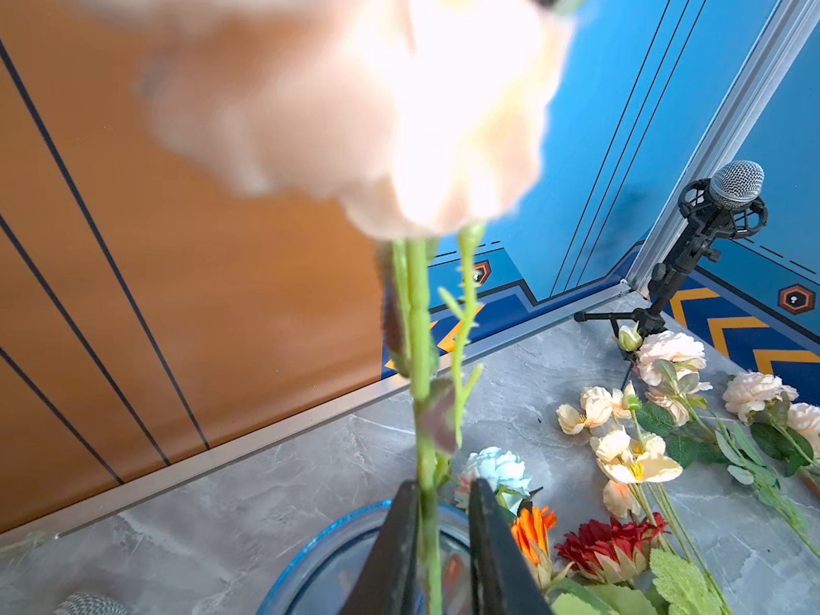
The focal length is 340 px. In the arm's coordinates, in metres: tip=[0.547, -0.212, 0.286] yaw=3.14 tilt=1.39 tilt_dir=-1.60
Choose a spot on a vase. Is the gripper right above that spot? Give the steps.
Vase: pixel (311, 588)
Going straight down, the gripper lands at: (447, 496)
Gap right in the picture ~ -0.039 m
Gap up in the picture ~ -0.007 m
Picture right, in the arm's axes = (cos(yaw), sin(yaw)) = (cos(3.14), sin(3.14)) = (-1.000, 0.002)
Picture up, in the arm's axes = (-sin(yaw), cos(yaw)) = (-0.002, -1.000)
Move = gap right * picture right + gap up * picture up = -0.039 * (-1.000, 0.002) + (-0.007) * (-0.002, -1.000) = (0.039, 0.007) m
Goal = tip + move = (0.547, -0.212) + (0.039, 0.007) = (0.586, -0.205) m
Distance to move = sqrt(0.039**2 + 0.007**2) = 0.040 m
Lined up (within 0.02 m)? 0.040 >= 0.02, so no
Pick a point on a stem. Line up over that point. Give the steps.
Stem: pixel (428, 528)
Going straight down, the gripper lands at: (447, 496)
Gap right in the picture ~ -0.005 m
Gap up in the picture ~ -0.006 m
Picture right, in the arm's axes = (cos(yaw), sin(yaw)) = (cos(3.14), sin(3.14)) = (-1.000, 0.002)
Picture up, in the arm's axes = (-sin(yaw), cos(yaw)) = (-0.002, -1.000)
Move = gap right * picture right + gap up * picture up = -0.005 * (-1.000, 0.002) + (-0.006) * (-0.002, -1.000) = (0.005, 0.006) m
Goal = tip + move = (0.547, -0.212) + (0.005, 0.006) = (0.552, -0.206) m
Distance to move = sqrt(0.005**2 + 0.006**2) = 0.008 m
Lined up to begin with (within 0.02 m)? 0.008 < 0.02, so yes
